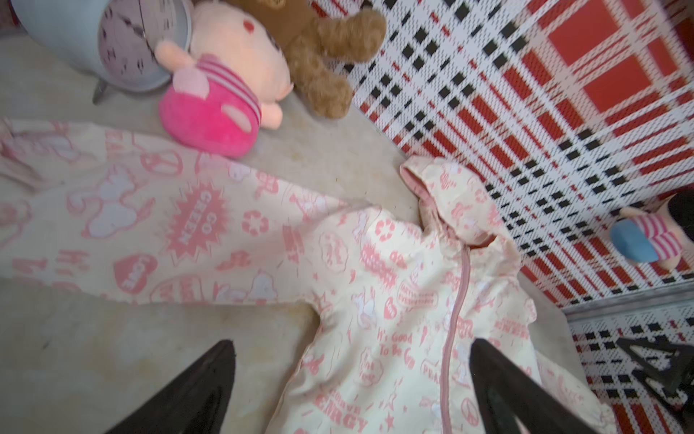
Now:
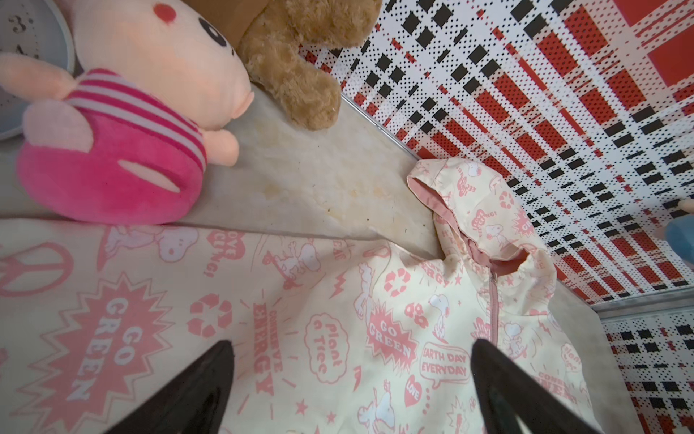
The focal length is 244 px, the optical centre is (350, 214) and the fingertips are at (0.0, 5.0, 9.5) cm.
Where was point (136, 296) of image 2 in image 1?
[215, 194]
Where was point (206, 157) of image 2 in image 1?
[261, 120]
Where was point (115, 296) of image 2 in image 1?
[205, 190]
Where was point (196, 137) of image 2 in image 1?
[258, 105]
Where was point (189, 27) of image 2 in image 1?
[261, 36]
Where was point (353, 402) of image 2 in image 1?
[348, 289]
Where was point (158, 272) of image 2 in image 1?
[227, 185]
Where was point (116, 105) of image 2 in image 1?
[218, 75]
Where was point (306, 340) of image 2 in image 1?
[320, 242]
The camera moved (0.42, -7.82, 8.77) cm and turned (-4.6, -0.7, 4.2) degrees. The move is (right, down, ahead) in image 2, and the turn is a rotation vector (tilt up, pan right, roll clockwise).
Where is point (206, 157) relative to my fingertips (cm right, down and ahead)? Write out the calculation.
Same point in image 1: (261, 120)
Lens distortion: small, but non-square pixels can throw off triangulation
Depth ≈ 19.4 cm
Right of the camera ≈ -11.5 cm
Down from the camera ≈ -4.3 cm
Offset = (right, down, depth) − fingertips = (-11.5, -4.3, 19.4) − (0.0, 5.0, 9.5) = (-11.5, -9.3, 9.9) cm
Would the fingertips close on that exact spot? no
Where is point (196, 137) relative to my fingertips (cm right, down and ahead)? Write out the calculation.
Same point in image 1: (258, 105)
Lens distortion: small
With the camera's turn undone = (258, 105) rotated by (4.6, 0.7, -4.2) degrees = (249, 89)
Shift in x = 249 − 196 = 53 px
Pixels from centre = 249 − 350 = -101 px
Depth = (focal length × move right − pixels from centre × move ahead) / shift = (244 × 0.42 − (-101) × 8.77) / 53 = (102.48 − (-885.77)) / 53 = 988.25 / 53 = 18.6 cm
Right of the camera ≈ -11.8 cm
Down from the camera ≈ -5.5 cm
Offset = (right, down, depth) − fingertips = (-11.8, -5.5, 18.6) − (0.0, 5.0, 9.5) = (-11.8, -10.5, 9.1) cm
Would the fingertips close on that exact spot? no
